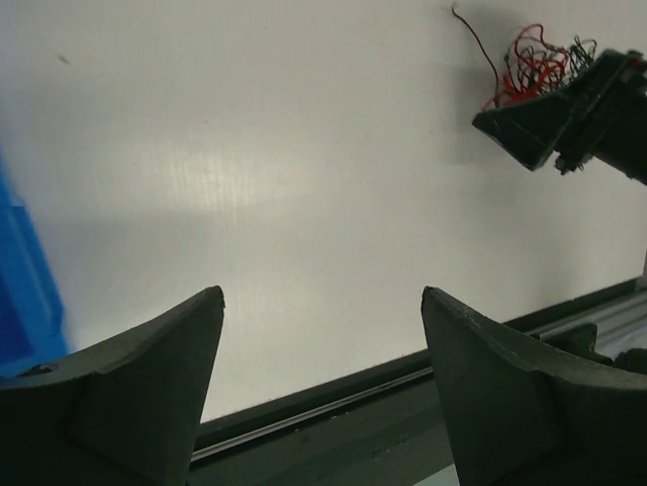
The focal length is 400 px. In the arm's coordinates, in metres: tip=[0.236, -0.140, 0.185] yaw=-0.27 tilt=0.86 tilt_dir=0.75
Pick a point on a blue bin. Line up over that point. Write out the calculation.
Blue bin: pixel (32, 339)
Where the gripper would land: (198, 238)
Offset right in the image ≈ -0.103 m
Offset up in the image ≈ -0.040 m
Image right, in the arm's axes = (cos(yaw), sin(yaw)) = (cos(-0.27), sin(-0.27)) = (0.964, -0.267)
Image up, in the arm's axes = (-sin(yaw), cos(yaw)) = (0.267, 0.964)
Move = offset right × image right + offset up × image up = -0.103 × (0.964, -0.267) + (-0.040) × (0.267, 0.964) = (-0.110, -0.011) m
Target = tip + move = (0.236, -0.140) + (-0.110, -0.011) = (0.126, -0.151) m
Distance to move = √((-0.110)² + (-0.011)²) = 0.111 m
Lined up to begin with (within 0.02 m)? 0.111 ≥ 0.02, so no
